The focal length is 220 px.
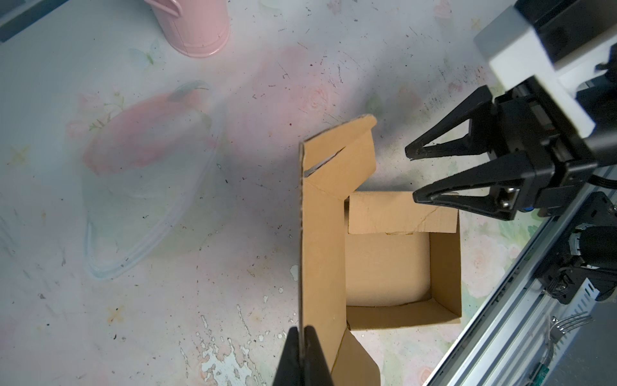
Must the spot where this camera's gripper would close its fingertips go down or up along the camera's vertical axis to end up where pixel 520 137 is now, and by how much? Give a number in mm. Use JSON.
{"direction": "up", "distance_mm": 102}

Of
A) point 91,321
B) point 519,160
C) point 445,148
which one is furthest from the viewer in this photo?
point 91,321

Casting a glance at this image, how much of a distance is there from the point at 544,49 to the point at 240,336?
36.8 cm

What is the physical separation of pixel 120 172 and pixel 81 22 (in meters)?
0.200

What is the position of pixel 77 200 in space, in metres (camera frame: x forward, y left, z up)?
(0.278, 0.286, 0.014)

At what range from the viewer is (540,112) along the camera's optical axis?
0.163 m

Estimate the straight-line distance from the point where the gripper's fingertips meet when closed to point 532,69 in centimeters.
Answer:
19.1

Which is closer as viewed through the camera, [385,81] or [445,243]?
[445,243]

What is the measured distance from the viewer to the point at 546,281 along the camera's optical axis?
1.195ft

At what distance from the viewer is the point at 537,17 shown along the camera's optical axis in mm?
115

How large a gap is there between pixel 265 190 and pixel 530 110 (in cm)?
27.4

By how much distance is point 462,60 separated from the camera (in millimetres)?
378

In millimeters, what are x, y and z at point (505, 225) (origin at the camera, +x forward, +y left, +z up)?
(368, -350, -22)

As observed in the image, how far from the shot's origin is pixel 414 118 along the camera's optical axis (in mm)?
356

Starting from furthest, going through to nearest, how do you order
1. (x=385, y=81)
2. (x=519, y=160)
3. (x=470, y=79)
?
(x=470, y=79)
(x=385, y=81)
(x=519, y=160)

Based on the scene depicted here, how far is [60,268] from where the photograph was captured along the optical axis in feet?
0.886

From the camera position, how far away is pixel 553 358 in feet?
1.181

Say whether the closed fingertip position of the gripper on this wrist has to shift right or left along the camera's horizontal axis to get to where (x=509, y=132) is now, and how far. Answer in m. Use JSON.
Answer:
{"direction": "right", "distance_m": 0.168}

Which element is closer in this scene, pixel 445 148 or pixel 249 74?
pixel 445 148

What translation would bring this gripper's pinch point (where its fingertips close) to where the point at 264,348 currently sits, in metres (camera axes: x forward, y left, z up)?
(0.203, 0.047, -0.125)

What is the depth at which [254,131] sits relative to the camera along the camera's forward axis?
0.316m

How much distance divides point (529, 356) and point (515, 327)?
4.8 centimetres

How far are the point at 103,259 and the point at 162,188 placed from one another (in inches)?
4.30

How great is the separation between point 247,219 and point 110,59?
276 millimetres

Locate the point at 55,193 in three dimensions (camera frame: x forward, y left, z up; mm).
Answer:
(275, 311, 22)

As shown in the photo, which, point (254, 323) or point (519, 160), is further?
point (254, 323)

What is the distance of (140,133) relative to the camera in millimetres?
294
